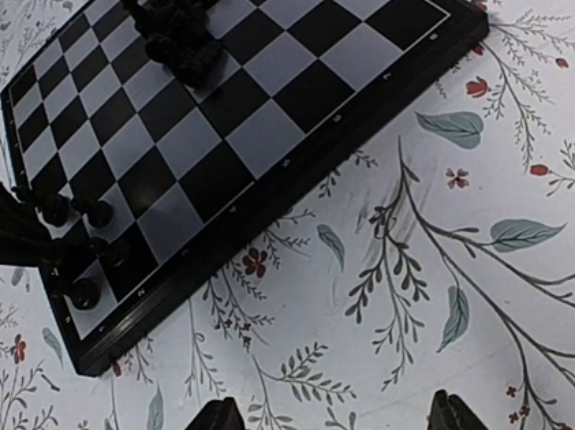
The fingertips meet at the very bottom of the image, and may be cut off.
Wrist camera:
(1) What lateral offset separates the black-and-grey chessboard at (333, 33) from the gripper's fingertips? Use a full sentence.
Solution: The lateral offset of the black-and-grey chessboard at (333, 33) from the gripper fingertips is 4 mm right.
(2) What lateral offset separates the floral table cover at (537, 246) from the gripper's fingertips? Use a full sentence.
Solution: The lateral offset of the floral table cover at (537, 246) from the gripper fingertips is 88 mm right.
(3) would 80 mm of forward travel leave the gripper short of the black-and-grey chessboard at (333, 33)
Write 1 for yes and 0 for no.
Solution: 1
(4) Which direction along the image's vertical axis must the gripper shift to point at the black-and-grey chessboard at (333, 33)? Use a full sentence.
Solution: Pointing the TCP at the black-and-grey chessboard at (333, 33) means moving it in the image up.
(5) What is the projected distance from the fingertips to the floral table cover at (537, 246) along the approach direction? Use a full sentence.
Solution: The remaining forward travel before the fingers are even with the floral table cover at (537, 246) is 90 mm.
